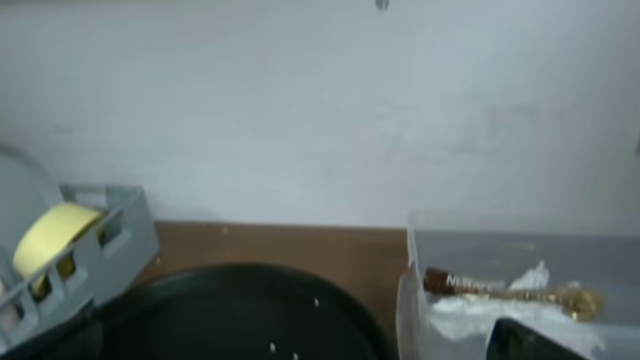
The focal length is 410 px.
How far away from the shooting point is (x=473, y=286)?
18.10 inches

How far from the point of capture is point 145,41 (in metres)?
0.596

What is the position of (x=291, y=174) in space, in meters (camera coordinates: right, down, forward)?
(-0.046, -0.009, 0.648)

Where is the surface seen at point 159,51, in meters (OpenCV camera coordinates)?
(-0.243, -0.194, 0.599)

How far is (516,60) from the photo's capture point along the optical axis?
54.9cm

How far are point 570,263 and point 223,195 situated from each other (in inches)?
20.17

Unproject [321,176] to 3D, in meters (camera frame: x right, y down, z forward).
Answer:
(0.002, -0.005, 0.645)

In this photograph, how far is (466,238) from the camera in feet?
2.047

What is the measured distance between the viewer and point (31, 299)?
38.1cm

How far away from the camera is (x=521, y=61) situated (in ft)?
1.799

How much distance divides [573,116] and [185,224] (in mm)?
611

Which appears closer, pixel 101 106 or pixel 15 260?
pixel 15 260

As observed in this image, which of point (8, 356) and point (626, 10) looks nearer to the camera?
point (8, 356)

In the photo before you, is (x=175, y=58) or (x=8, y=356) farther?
(x=175, y=58)

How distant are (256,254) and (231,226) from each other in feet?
0.341

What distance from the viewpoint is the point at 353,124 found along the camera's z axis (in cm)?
60.7

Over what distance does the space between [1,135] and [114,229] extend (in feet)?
1.204

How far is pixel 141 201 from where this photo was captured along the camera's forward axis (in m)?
0.581

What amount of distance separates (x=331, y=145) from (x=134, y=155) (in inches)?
13.23

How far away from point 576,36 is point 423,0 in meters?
0.196

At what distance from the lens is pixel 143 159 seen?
67.1 centimetres

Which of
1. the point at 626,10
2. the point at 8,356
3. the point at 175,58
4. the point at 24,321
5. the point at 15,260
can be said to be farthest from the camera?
the point at 175,58

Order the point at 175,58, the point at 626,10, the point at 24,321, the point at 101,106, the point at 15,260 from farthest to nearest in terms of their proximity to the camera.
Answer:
the point at 101,106, the point at 175,58, the point at 626,10, the point at 15,260, the point at 24,321
